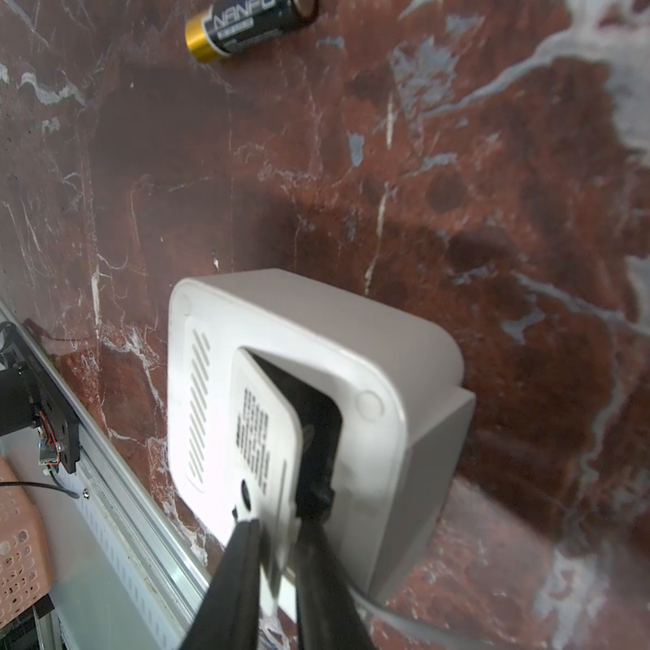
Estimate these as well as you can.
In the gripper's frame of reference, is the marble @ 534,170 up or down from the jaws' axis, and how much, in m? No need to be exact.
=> 0.08m up
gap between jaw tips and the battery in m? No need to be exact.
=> 0.14m
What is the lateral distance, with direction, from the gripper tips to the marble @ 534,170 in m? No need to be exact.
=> 0.06m to the right
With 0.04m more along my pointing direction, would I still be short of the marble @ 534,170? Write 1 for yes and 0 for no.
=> 0
